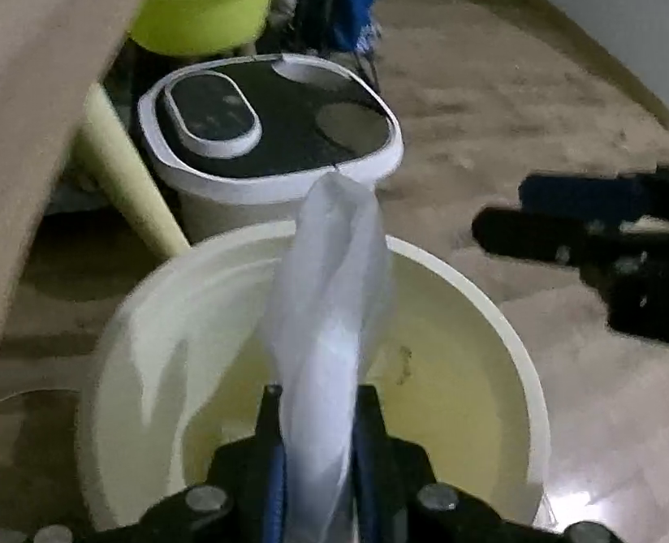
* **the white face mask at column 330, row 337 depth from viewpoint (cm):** 10
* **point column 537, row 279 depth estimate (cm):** 105
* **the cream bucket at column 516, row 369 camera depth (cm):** 24
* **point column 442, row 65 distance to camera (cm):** 154
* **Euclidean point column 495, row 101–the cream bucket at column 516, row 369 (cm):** 141
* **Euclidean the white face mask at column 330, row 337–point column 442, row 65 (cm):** 164
